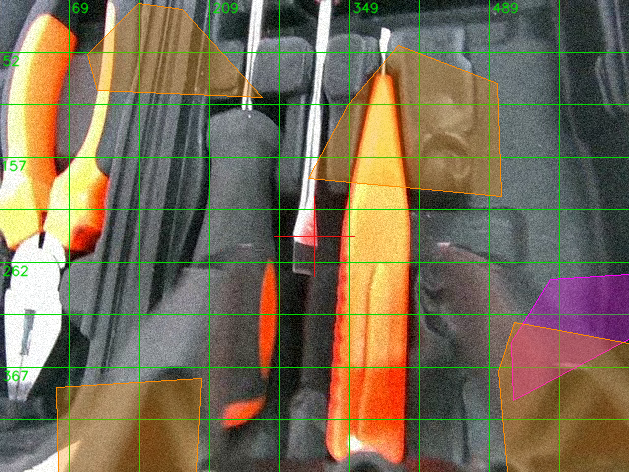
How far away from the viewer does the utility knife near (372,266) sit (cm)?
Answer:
10.0 cm
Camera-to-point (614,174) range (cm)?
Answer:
10.2 cm
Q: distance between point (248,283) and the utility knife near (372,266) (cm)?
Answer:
3.3 cm
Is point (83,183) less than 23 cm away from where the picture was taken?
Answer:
yes
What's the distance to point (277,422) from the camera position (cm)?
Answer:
10.5 cm
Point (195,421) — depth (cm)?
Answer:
7.1 cm
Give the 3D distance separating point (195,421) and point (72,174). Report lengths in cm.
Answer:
9.7 cm
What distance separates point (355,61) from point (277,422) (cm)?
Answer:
10.7 cm
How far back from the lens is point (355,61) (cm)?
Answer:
11.8 cm
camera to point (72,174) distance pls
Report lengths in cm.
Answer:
12.7 cm
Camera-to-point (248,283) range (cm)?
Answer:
10.2 cm
